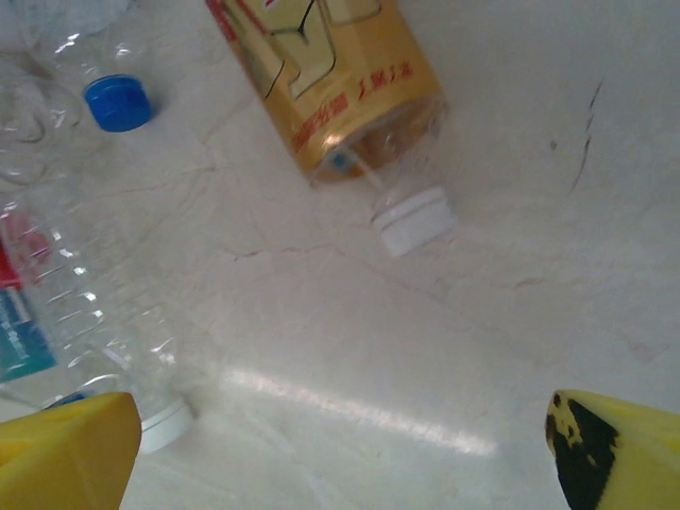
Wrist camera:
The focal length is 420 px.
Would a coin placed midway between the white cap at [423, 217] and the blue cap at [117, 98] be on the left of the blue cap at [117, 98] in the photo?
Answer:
no
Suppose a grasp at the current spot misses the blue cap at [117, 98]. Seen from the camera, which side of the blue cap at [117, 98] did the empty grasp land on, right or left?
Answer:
right
